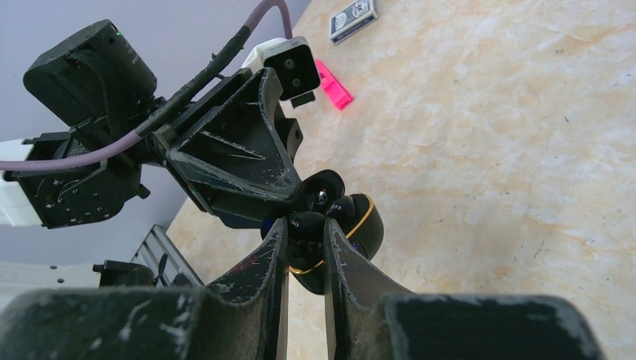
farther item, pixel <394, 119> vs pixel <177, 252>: pixel <177, 252>
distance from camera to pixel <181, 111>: 22 cm
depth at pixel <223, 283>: 8 cm
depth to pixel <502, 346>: 3 cm
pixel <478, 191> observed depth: 31 cm
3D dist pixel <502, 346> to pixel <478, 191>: 31 cm
